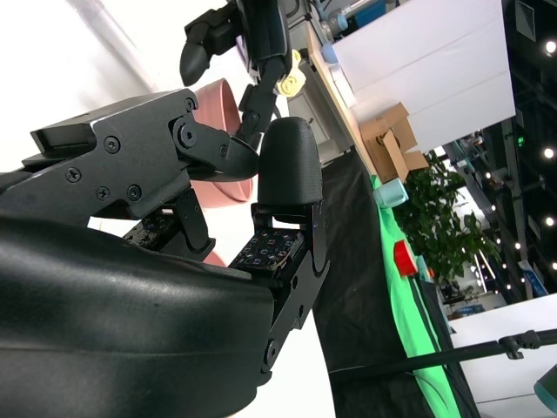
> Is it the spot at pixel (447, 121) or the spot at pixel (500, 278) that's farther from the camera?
the spot at pixel (500, 278)
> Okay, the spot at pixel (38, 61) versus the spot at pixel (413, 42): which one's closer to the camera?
the spot at pixel (38, 61)
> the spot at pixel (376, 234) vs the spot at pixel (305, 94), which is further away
the spot at pixel (305, 94)
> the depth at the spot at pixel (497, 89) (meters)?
2.02 m
